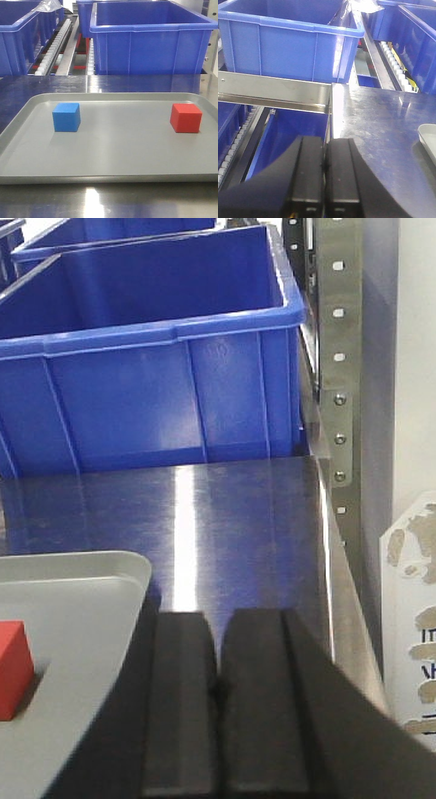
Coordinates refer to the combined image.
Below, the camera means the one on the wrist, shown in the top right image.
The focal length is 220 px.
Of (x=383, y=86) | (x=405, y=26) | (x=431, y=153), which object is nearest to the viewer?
(x=431, y=153)

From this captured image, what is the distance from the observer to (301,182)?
0.273 ft

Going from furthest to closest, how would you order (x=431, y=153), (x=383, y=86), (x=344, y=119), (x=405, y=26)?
(x=405, y=26), (x=383, y=86), (x=344, y=119), (x=431, y=153)

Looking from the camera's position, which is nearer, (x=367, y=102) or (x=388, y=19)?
(x=367, y=102)

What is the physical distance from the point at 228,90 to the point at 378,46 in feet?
2.158

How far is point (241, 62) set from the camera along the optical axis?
0.560 meters

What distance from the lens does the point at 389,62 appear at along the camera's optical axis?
84.3 cm

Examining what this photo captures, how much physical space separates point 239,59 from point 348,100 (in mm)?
291

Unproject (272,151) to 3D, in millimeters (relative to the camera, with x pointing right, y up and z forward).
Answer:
(-268, -209, 1110)

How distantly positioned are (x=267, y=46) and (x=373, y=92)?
0.923 feet

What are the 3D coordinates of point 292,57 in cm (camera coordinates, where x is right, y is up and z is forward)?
(-8.4, 12.6, 54.8)

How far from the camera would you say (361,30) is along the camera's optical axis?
508mm

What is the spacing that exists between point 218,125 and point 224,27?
862 mm

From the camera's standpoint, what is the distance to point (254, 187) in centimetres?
7.0

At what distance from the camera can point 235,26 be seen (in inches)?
19.60

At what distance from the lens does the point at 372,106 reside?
0.491 metres

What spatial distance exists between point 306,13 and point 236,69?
0.440 meters

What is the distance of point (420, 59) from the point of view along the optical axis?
2.197ft

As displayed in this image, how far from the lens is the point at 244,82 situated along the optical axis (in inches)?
23.14

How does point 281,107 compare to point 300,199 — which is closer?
point 300,199

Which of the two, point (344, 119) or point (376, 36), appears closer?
point (344, 119)

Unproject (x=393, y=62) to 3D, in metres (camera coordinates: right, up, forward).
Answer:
(0.247, 0.171, 0.831)

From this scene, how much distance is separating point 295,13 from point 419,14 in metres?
0.499
